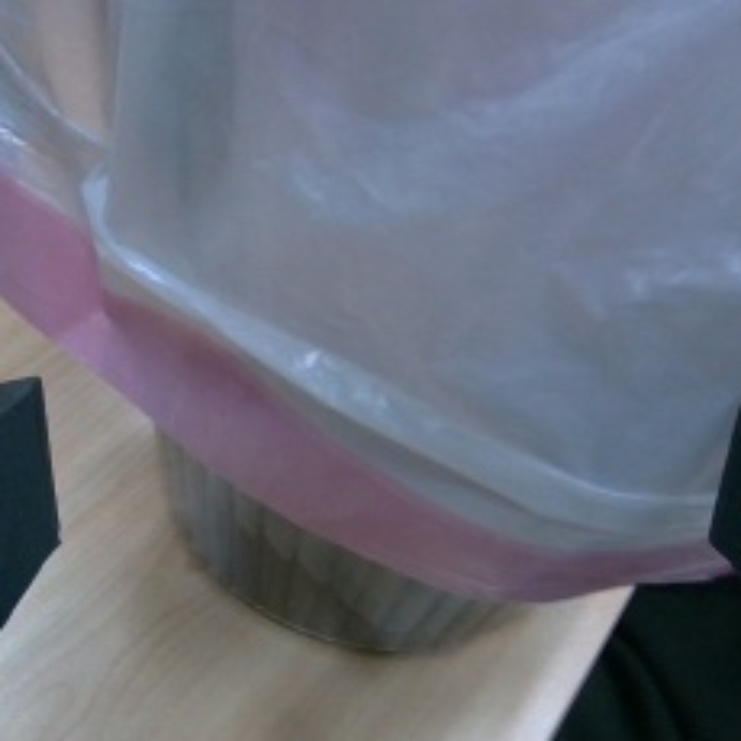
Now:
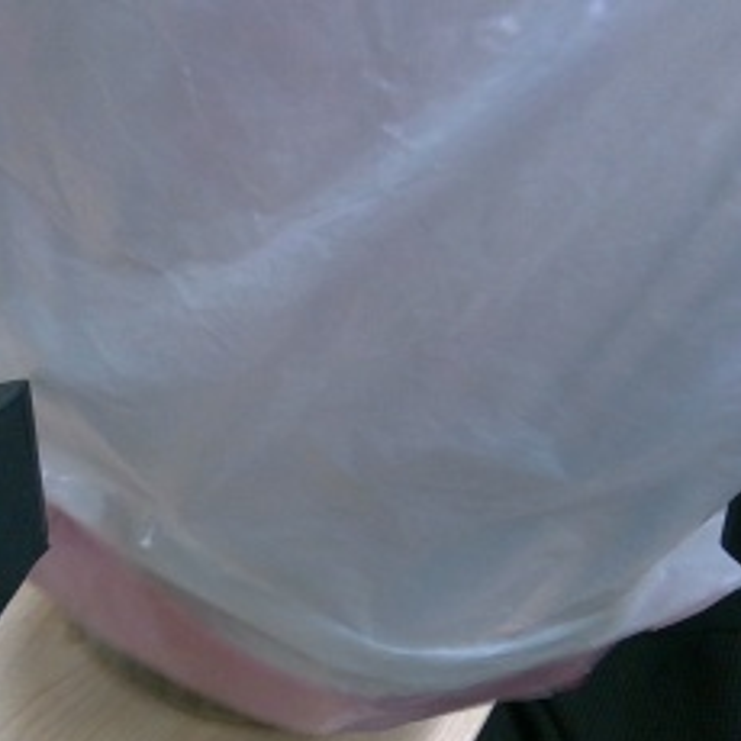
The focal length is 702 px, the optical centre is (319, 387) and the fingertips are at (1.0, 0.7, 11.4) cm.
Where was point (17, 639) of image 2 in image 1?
[145, 563]
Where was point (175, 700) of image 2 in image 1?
[296, 625]
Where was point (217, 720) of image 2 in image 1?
[335, 644]
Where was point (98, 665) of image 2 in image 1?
[219, 592]
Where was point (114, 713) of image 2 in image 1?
[237, 636]
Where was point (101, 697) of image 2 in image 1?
[224, 621]
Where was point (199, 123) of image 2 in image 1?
out of view
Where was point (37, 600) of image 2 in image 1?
[165, 522]
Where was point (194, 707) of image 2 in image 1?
[315, 630]
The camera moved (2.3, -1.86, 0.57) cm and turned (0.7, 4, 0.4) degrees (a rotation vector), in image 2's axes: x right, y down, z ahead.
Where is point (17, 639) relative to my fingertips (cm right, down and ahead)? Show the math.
In image 1: (145, 563)
Lens distortion: small
Without the rotation = (145, 563) rotated by (-0.7, -4, -0.4) degrees = (93, 577)
Parallax in x = 93 - 17 = 76 px
Pixels from centre = 93 - 319 = -226 px
Depth = (focal length * move right - pixels from centre * move ahead) / parallax = (702 * 2.3 - (-226) * 0.57) / 76 = (1614.6 - (-128.82)) / 76 = 1743.42 / 76 = 22.9 cm
Right of the camera = (x - centre x) * depth / focal length = (17 - 319) * 22.9 / 702 = -9.9 cm
Down from the camera = (y - centre y) * depth / focal length = (639 - 387) * 22.9 / 702 = 8.2 cm
From the fingertips = (right, down, depth) - fingertips = (-9.9, 8.2, 22.9) - (1.0, 0.7, 11.4) = (-10.9, 7.5, 11.5) cm
Would the fingertips close on that exact spot? no
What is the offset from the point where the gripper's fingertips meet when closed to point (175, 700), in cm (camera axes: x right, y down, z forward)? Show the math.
In image 1: (296, 625)
Lens distortion: small
Without the rotation = (296, 625) rotated by (-0.7, -4, -0.4) degrees = (248, 636)
Parallax in x = 248 - 175 = 73 px
Pixels from centre = 248 - 319 = -71 px
Depth = (focal length * move right - pixels from centre * move ahead) / parallax = (702 * 2.3 - (-71) * 0.57) / 73 = (1614.6 - (-40.47)) / 73 = 1655.07 / 73 = 22.7 cm
Right of the camera = (x - centre x) * depth / focal length = (175 - 319) * 22.7 / 702 = -4.7 cm
Down from the camera = (y - centre y) * depth / focal length = (700 - 387) * 22.7 / 702 = 10.1 cm
From the fingertips = (right, down, depth) - fingertips = (-4.7, 10.1, 22.7) - (1.0, 0.7, 11.4) = (-5.7, 9.4, 11.3) cm
Would the fingertips close on that exact spot? no
